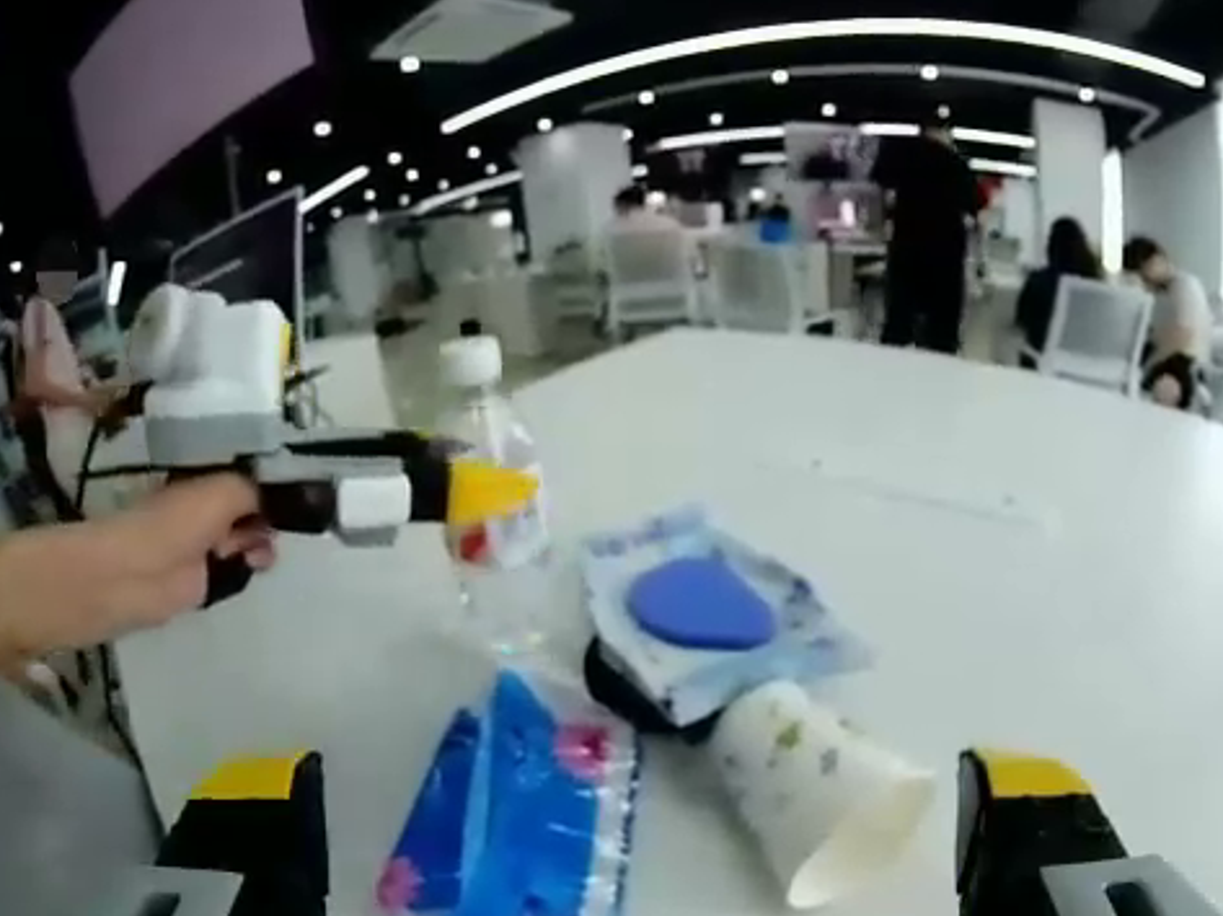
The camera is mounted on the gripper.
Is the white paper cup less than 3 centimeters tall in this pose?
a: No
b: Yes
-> a
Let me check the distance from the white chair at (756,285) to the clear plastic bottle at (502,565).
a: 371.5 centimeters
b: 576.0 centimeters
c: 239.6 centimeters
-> c
